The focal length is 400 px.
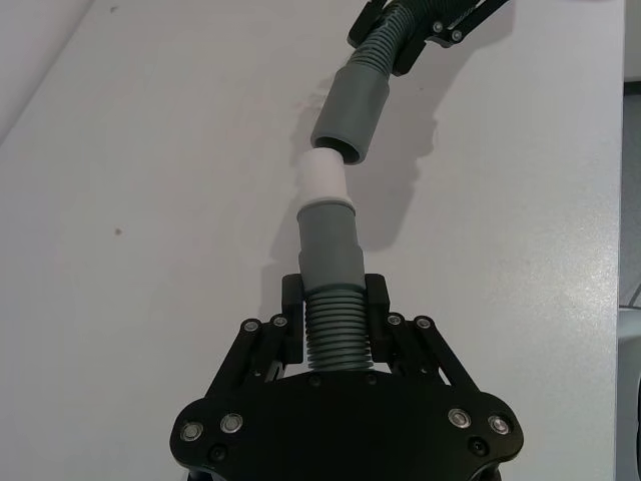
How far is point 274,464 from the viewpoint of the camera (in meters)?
0.094

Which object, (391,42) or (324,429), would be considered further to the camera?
(391,42)

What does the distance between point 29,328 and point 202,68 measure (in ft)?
0.955

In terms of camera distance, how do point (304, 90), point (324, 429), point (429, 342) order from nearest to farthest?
point (324, 429) < point (429, 342) < point (304, 90)

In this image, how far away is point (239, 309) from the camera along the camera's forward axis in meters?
0.274

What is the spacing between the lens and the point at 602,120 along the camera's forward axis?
1.020ft

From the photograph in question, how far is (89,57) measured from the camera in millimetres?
440

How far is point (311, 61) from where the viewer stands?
0.394m

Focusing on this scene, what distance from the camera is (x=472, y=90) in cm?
33.7

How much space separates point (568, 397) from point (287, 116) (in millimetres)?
304

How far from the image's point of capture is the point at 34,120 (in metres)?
0.398

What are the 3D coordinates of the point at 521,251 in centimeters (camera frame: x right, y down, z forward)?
(14.4, 0.6, 27.9)

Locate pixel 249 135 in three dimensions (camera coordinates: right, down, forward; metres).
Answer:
(-0.063, -0.096, 0.356)

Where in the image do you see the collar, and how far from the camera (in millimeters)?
(351, 115), 185 millimeters

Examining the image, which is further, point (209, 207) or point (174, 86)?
point (174, 86)

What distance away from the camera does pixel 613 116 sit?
31.2 cm

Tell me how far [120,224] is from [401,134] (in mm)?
243

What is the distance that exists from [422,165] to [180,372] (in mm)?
233
